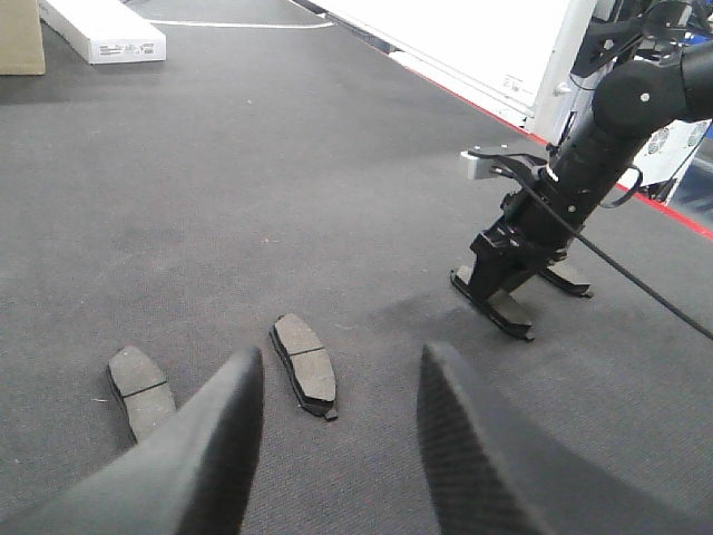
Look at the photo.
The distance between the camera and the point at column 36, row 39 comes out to 85.3 cm.
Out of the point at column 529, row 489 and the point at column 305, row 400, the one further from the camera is the point at column 305, row 400.
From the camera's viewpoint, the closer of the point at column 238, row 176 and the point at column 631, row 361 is the point at column 631, row 361.
